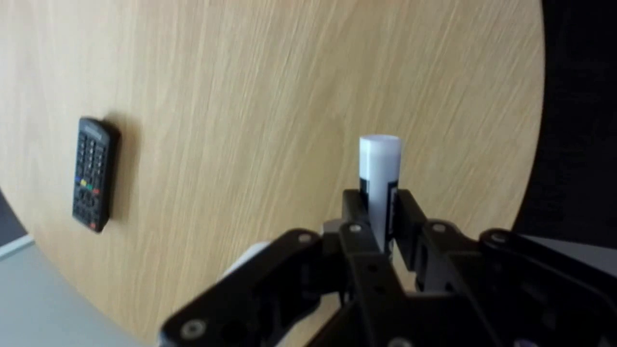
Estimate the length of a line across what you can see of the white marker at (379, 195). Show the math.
Physical span ≈ 1.5 cm
Edges: (361, 195), (395, 195)
Span in pixels = 395 - 361 = 34 px
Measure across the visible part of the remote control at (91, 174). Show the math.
Physical span ≈ 4.8 cm
Edges: (75, 172), (112, 177)
Span in pixels = √((112 - 75)² + (177 - 172)²) = 37 px
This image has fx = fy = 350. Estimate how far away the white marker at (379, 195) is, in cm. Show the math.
Depth = focal length · physical span / span in pixels = 350 · 1.5 / 34 = 15.4 cm
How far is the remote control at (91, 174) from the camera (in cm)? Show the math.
Depth = focal length · physical span / span in pixels = 350 · 4.8 / 37 = 45.4 cm
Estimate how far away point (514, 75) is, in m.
0.27
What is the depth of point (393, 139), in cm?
15.2
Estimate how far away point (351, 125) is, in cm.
33.3
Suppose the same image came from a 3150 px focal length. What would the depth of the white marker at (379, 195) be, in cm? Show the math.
Depth = focal length · physical span / span in pixels = 3150 · 1.5 / 34 = 139.0 cm
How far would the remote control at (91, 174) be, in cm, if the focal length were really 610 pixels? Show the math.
Depth = focal length · physical span / span in pixels = 610 · 4.8 / 37 = 79.1 cm
